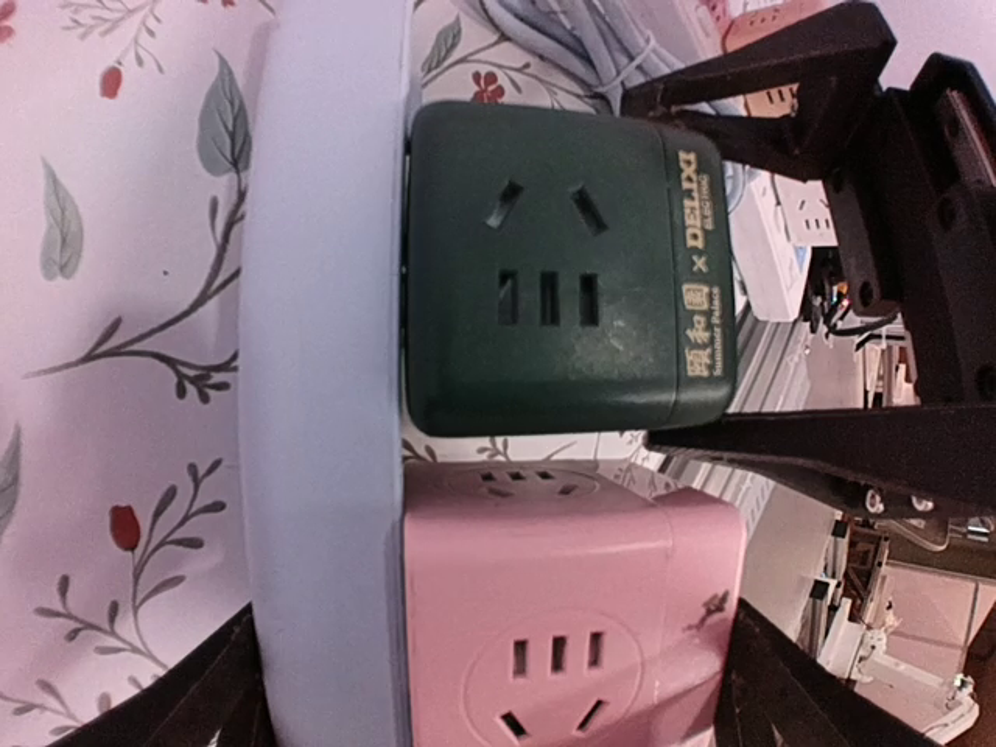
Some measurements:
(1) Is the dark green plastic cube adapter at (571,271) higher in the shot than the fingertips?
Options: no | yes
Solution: yes
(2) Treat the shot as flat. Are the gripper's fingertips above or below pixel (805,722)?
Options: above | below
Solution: above
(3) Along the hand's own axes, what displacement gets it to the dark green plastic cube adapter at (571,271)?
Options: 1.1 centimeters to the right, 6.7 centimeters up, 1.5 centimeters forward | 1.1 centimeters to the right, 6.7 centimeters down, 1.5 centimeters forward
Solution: 1.1 centimeters to the right, 6.7 centimeters up, 1.5 centimeters forward
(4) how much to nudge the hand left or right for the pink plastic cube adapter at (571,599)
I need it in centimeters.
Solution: 1.2 centimeters to the right.
